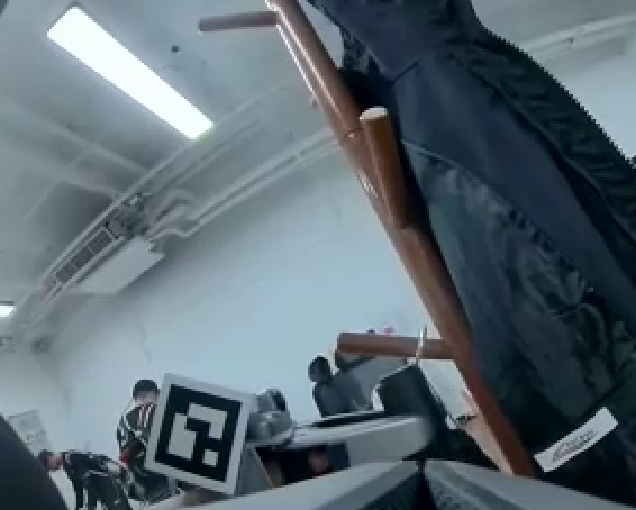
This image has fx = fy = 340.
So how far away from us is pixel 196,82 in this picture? Roughly 299.6 cm.
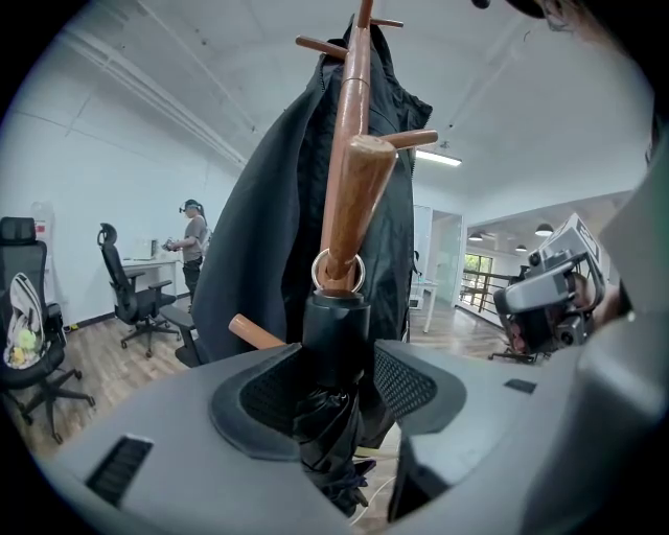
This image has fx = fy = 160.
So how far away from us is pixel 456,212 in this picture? Roughly 330.6 cm.
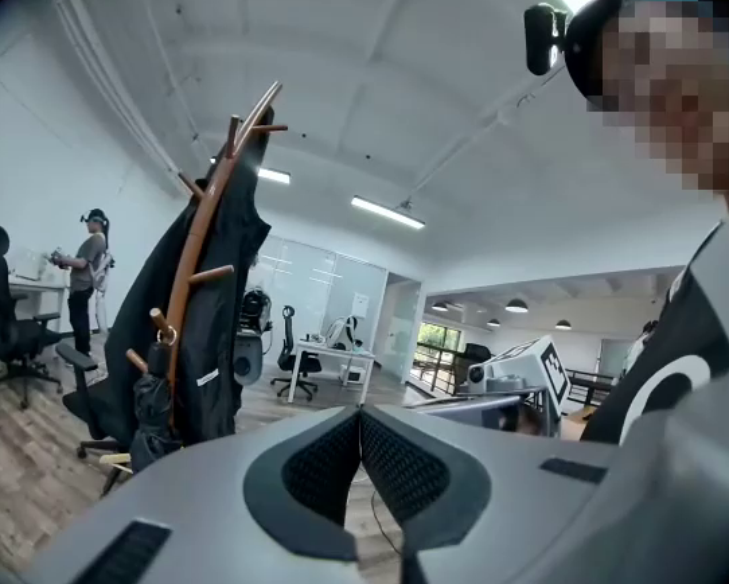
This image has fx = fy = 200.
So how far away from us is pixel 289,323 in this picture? Roughly 270.2 cm.
